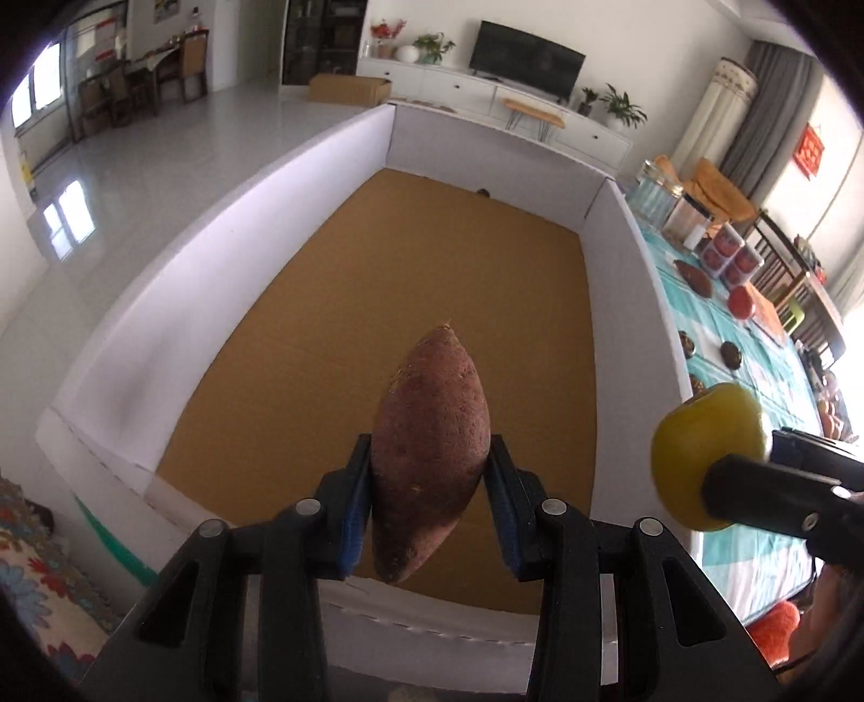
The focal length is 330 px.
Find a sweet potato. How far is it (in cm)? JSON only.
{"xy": [430, 434], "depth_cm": 9.7}
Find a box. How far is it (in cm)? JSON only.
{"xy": [361, 91], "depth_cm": 188.8}
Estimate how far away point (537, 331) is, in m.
0.273
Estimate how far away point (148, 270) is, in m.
0.117
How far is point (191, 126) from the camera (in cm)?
173.0
